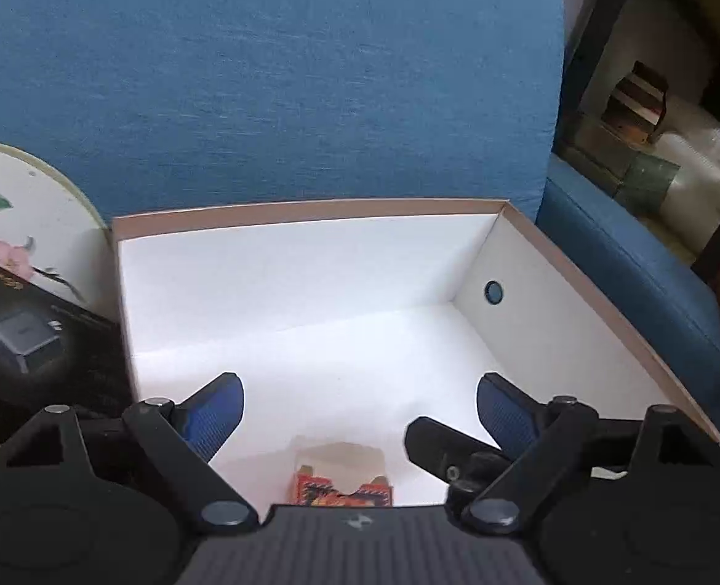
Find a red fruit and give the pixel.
not in frame
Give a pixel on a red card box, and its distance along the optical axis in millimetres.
(343, 488), 241mm
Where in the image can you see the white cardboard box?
(298, 275)
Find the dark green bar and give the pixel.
not in this picture
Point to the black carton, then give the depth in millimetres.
(33, 344), 182mm
